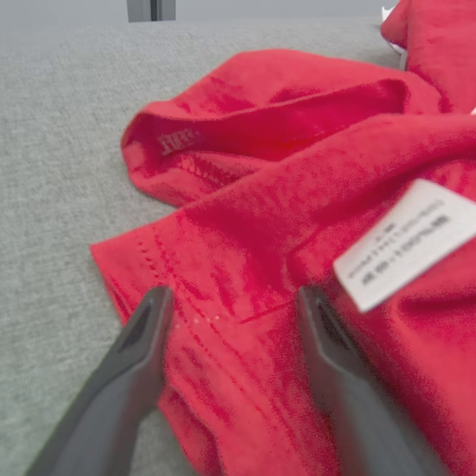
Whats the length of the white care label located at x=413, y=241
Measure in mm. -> approximately 30 mm
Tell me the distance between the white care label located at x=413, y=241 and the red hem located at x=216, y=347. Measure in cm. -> approximately 5.1 cm
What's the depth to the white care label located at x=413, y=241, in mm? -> approximately 79 mm
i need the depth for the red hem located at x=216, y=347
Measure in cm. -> approximately 9.5 cm
